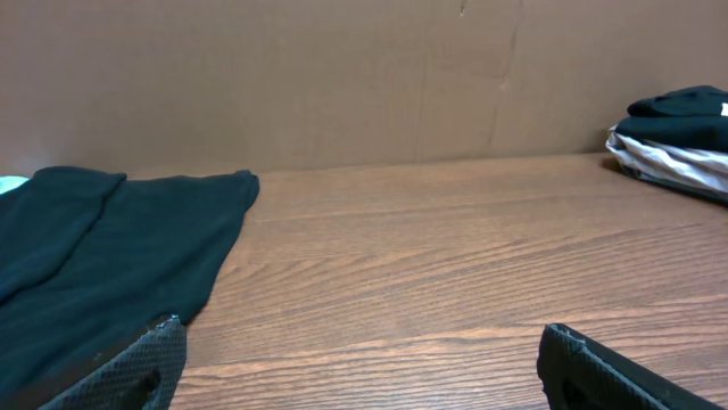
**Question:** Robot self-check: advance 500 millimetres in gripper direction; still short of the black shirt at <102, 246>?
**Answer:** nope

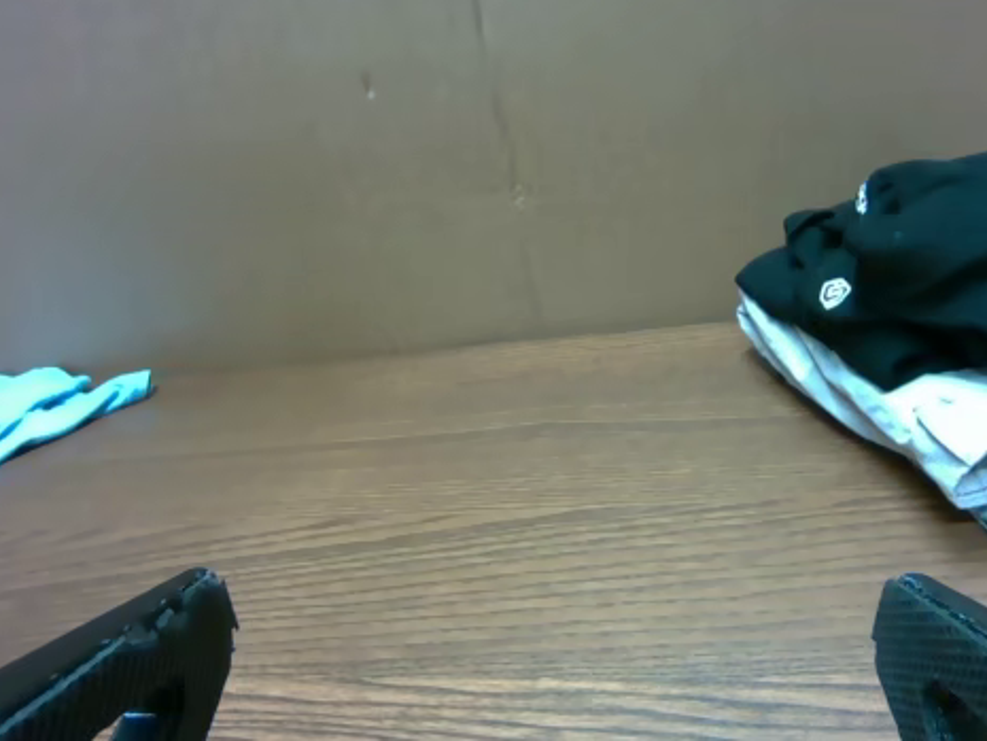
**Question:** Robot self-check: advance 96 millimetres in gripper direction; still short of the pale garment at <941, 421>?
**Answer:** yep

